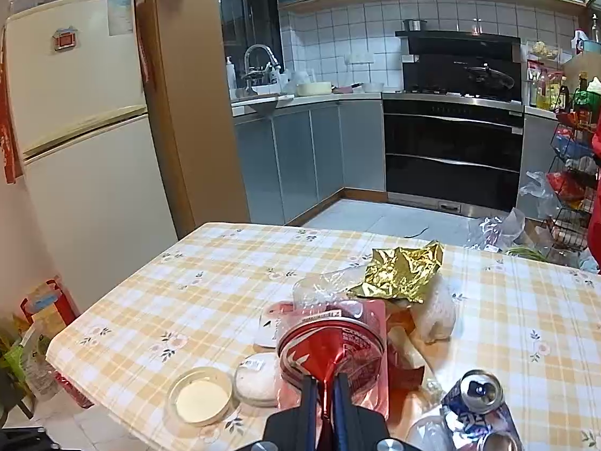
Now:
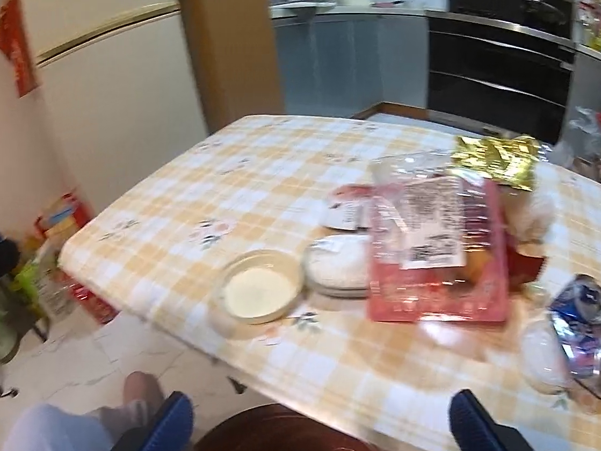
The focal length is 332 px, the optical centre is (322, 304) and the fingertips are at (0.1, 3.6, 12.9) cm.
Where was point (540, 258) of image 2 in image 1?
[418, 368]
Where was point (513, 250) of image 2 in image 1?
[393, 365]
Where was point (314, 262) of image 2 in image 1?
[240, 378]
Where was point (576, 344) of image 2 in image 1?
[464, 432]
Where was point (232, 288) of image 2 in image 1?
[182, 397]
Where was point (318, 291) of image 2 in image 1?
[244, 401]
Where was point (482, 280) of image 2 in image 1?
[368, 391]
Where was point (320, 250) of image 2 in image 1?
[245, 369]
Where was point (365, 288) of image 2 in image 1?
[278, 400]
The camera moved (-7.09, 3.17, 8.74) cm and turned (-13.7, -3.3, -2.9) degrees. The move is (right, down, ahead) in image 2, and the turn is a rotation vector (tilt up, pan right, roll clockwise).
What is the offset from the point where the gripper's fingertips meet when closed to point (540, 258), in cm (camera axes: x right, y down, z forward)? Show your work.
In image 1: (418, 368)
Lens distortion: too large to triangulate
Estimated depth ≈ 23.5 cm
Right of the camera ≈ 18.5 cm
Down from the camera ≈ -3.8 cm
From the fingertips = (right, down, depth) − fingertips = (18.5, -3.8, 23.5) − (0.1, 3.6, 12.9) = (18.4, -7.4, 10.6) cm
Would the fingertips close on that exact spot? no
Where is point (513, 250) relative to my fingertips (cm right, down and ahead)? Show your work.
In image 1: (393, 365)
Lens distortion: too large to triangulate
Estimated depth ≈ 24.6 cm
Right of the camera ≈ 16.3 cm
Down from the camera ≈ -4.5 cm
From the fingertips = (right, down, depth) − fingertips = (16.3, -4.5, 24.6) − (0.1, 3.6, 12.9) = (16.2, -8.1, 11.7) cm
Would the fingertips close on that exact spot? no
